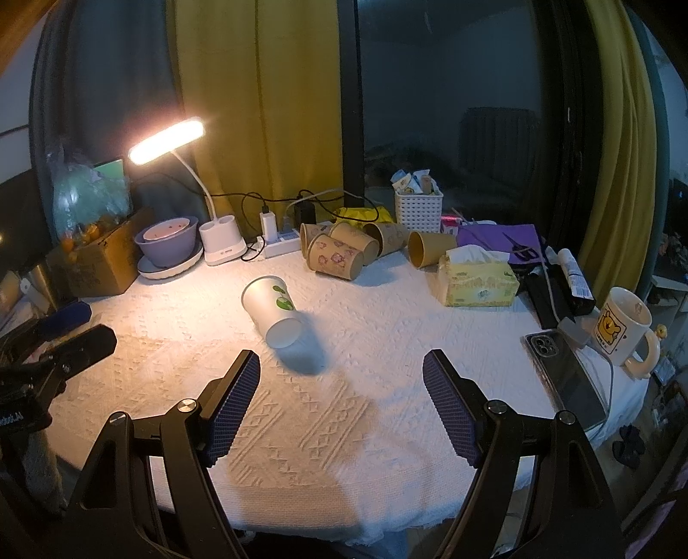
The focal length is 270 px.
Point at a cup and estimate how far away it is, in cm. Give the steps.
Pixel: (266, 299)
Endpoints: (254, 279), (294, 342)
Apparent size = √((294 − 254)² + (342 − 279)²) = 75 px
Physical size ≈ 9.9 cm
Distance = focal length × physical size ÷ apparent size = 270 × 9.9 ÷ 75 = 35.6 cm
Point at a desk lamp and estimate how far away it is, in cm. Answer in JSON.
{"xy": [223, 241], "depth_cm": 56.5}
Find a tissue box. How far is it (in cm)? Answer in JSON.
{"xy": [490, 284], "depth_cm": 34.8}
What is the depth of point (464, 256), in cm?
38.1
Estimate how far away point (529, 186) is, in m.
0.811
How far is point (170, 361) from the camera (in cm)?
30.6
